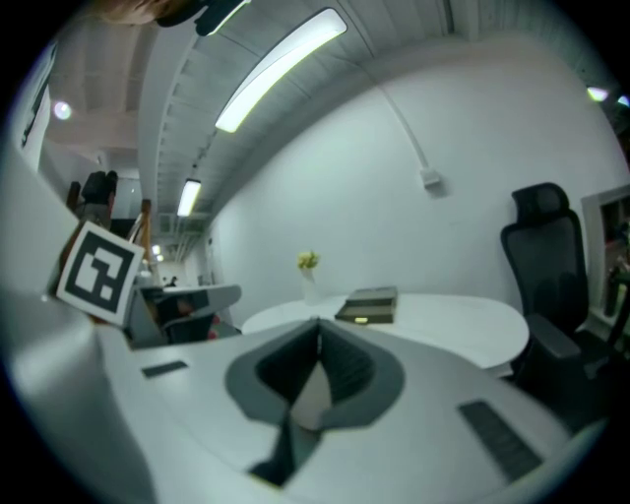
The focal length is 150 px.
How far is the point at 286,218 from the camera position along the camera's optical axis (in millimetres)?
1273

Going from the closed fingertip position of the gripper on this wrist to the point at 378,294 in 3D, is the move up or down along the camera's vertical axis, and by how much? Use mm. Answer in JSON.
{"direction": "down", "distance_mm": 179}

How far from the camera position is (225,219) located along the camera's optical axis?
2188mm

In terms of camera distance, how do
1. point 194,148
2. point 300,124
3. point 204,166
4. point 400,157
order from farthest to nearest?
1. point 204,166
2. point 194,148
3. point 300,124
4. point 400,157

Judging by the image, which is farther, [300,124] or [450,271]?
[300,124]

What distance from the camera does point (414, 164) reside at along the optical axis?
65.0cm

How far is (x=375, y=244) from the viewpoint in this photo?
817 millimetres

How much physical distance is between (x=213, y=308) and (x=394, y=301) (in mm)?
628

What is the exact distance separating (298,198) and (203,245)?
11.624 feet

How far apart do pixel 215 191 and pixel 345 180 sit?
8.681 feet

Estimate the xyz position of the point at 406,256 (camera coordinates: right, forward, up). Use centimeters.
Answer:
(46.5, 71.4, -5.2)

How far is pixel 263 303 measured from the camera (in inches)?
62.52

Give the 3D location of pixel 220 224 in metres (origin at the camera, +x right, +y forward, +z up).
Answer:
(-1.736, 2.345, 0.388)

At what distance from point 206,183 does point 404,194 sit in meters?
2.843

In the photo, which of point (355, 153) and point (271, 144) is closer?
point (355, 153)

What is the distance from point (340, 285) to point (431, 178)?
82.0cm

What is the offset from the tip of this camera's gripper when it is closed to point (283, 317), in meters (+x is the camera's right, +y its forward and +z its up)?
(-0.180, 0.643, -0.334)

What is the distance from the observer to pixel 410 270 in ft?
2.290

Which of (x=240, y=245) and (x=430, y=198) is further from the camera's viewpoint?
(x=240, y=245)

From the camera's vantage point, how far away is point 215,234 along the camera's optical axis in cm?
258.5

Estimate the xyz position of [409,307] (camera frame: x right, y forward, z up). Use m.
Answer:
(0.375, 0.529, -0.252)

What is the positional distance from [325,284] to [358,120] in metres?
1.192

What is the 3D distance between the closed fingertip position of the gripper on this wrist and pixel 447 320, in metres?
0.504

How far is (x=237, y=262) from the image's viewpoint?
1944mm

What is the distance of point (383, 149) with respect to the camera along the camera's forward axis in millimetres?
745

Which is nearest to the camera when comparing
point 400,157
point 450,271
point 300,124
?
point 450,271

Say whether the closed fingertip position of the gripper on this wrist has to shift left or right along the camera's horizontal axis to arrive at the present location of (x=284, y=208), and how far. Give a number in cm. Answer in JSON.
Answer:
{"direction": "left", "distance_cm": 29.1}
